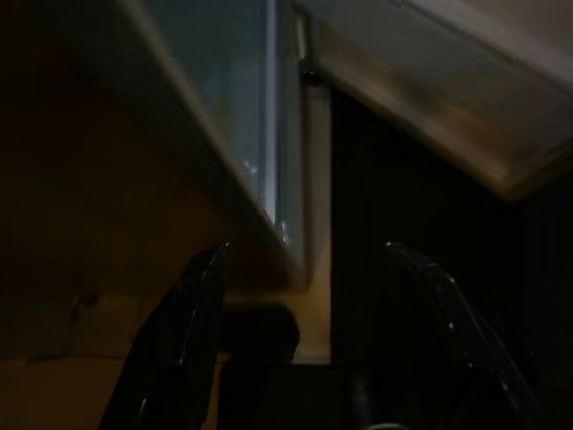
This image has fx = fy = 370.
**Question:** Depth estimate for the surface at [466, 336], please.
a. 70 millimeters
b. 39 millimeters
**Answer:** a

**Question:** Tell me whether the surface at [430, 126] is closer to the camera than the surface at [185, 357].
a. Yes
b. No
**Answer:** b

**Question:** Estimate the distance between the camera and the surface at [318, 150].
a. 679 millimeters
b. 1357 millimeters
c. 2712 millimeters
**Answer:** a

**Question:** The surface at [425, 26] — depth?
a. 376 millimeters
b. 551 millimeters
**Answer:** a

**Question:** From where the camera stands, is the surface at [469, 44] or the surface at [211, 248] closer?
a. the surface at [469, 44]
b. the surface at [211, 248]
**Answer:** b

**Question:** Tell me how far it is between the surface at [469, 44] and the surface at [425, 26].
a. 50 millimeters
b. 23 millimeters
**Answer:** a

